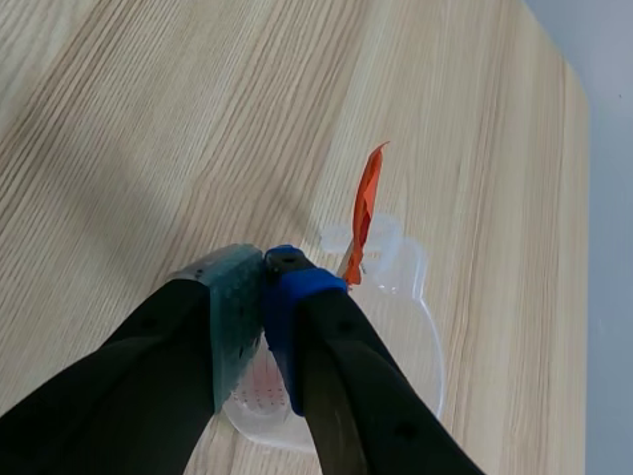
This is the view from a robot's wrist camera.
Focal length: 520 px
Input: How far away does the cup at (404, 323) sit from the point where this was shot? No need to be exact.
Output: 264 millimetres
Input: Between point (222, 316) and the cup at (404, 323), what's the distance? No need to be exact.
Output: 177 millimetres
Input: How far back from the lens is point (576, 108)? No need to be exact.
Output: 709 millimetres
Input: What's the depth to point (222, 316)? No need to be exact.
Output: 102 millimetres
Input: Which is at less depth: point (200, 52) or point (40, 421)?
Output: Point (40, 421)
